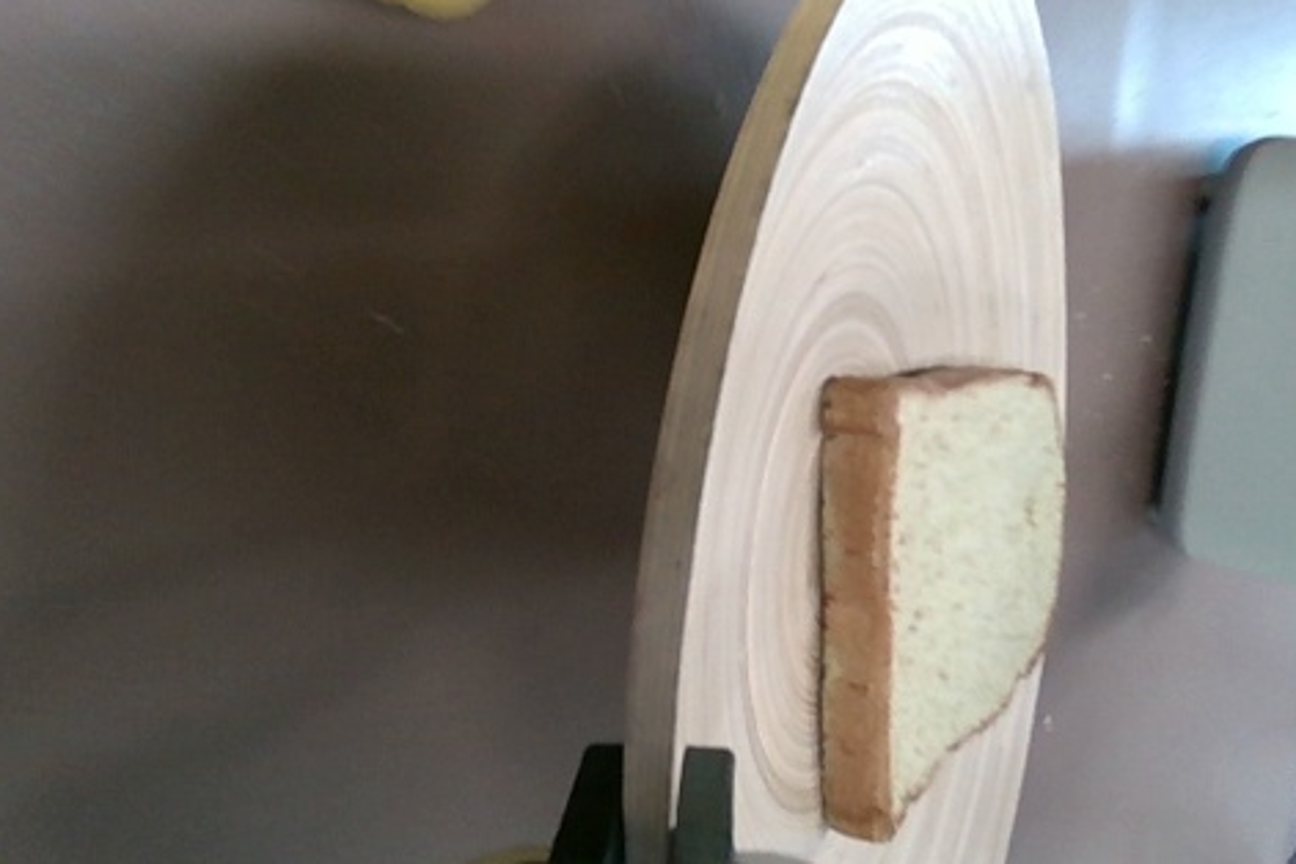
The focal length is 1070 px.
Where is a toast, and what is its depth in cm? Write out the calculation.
Position in the image: (947, 590)
Edges: (941, 370), (941, 766)
Size in pixels = 766 − 370 = 396 px
Real size ≈ 10.4 cm
Depth = focal length × real size / size in pixels = 1070 × 10.4 / 396 = 28.1 cm
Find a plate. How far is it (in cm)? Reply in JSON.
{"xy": [934, 185], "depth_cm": 25.7}
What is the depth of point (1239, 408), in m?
0.578
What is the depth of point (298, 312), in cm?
22.2
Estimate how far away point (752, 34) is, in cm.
30.2
